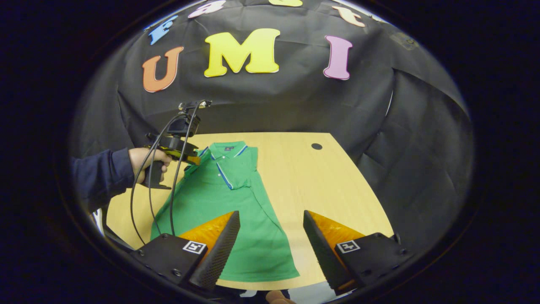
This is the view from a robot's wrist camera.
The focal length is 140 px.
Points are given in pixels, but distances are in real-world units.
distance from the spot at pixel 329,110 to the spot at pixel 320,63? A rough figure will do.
approximately 12 inches
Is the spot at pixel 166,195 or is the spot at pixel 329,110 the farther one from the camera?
the spot at pixel 329,110
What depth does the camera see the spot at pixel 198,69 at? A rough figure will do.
approximately 18 inches
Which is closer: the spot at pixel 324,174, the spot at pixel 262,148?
the spot at pixel 324,174
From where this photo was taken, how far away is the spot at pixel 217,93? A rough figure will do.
approximately 22 inches
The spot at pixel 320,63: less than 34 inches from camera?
yes
